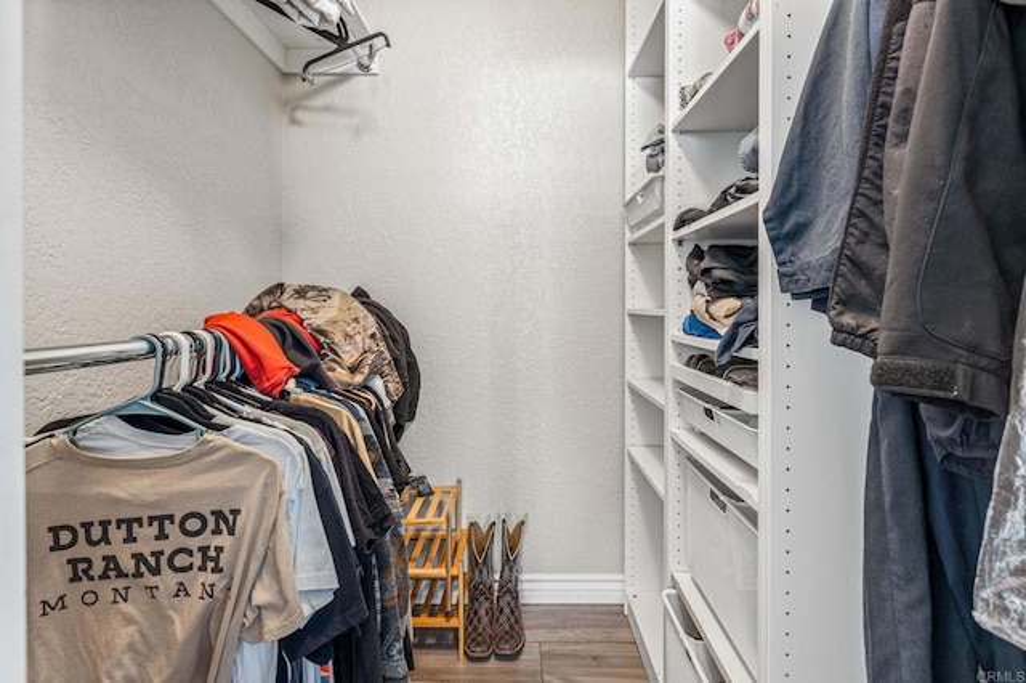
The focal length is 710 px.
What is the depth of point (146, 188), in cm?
166.4
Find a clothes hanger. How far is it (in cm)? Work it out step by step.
Location: (143, 400)
Edges: (66, 435), (162, 382)
Size in pixels = sqrt((162 - 66)^2 + (435 - 382)^2) = 110 px
Real size: about 17.3 cm
Depth = focal length * real size / size in pixels = 710 * 17.3 / 110 = 111.7 cm
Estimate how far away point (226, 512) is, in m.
1.122
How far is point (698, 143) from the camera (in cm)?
175.8
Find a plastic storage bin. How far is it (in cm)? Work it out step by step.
Location: (725, 560)
Edges: (691, 460), (752, 669)
Size in pixels = sqrt((752 - 691)^2 + (669 - 460)^2) = 218 px
Real size: about 44.9 cm
Depth = focal length * real size / size in pixels = 710 * 44.9 / 218 = 146.2 cm
